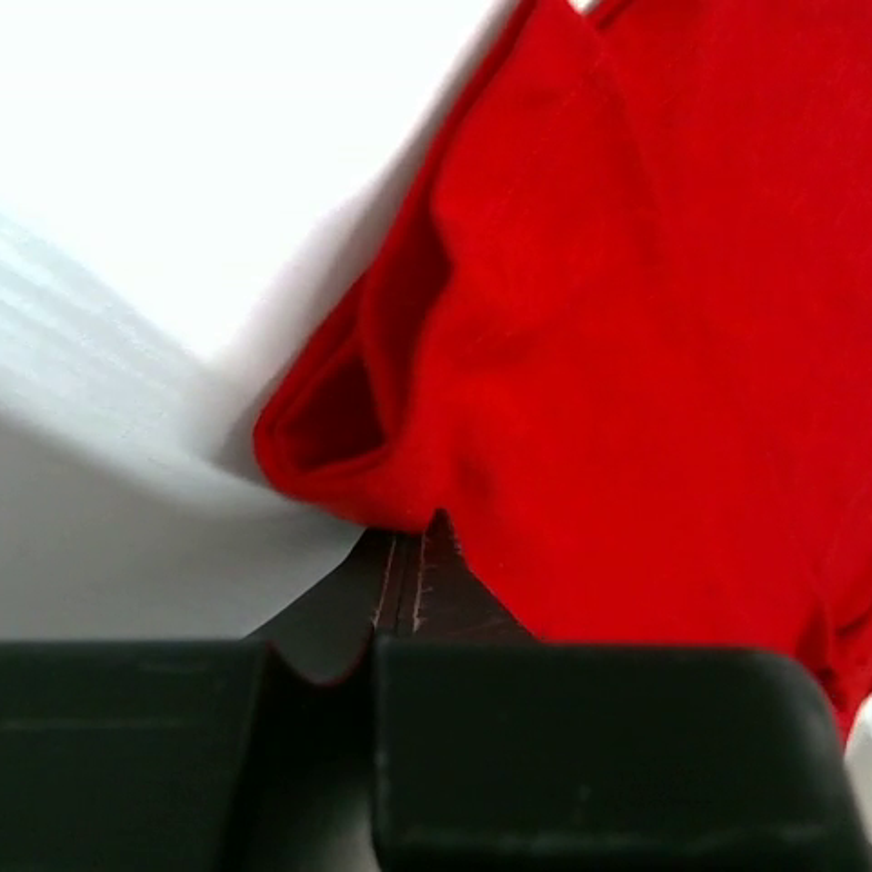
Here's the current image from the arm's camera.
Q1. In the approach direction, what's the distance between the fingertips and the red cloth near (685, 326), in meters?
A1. Approximately 0.060 m.

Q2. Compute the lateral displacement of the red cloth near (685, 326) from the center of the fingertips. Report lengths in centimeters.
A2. 6.9 cm right to line up with the red cloth near (685, 326).

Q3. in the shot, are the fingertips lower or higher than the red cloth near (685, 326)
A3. In the shot, the fingertips appear lower than the red cloth near (685, 326).

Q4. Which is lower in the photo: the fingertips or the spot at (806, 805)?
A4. The spot at (806, 805) is lower in the photo.

